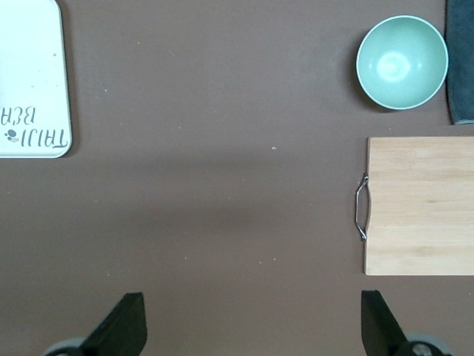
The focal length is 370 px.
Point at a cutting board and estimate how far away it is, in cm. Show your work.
Location: (457, 205)
Endpoints: (467, 136), (467, 275)
Size in pixels = 275 - 136 = 139 px
Physical size ≈ 23.8 cm
Distance from the camera = focal length * physical size / size in pixels = 370 * 23.8 / 139 = 63.4 cm
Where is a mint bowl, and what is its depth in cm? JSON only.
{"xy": [402, 62], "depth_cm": 57.0}
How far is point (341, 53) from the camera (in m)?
0.582
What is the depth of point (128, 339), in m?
0.132
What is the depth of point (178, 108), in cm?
60.2
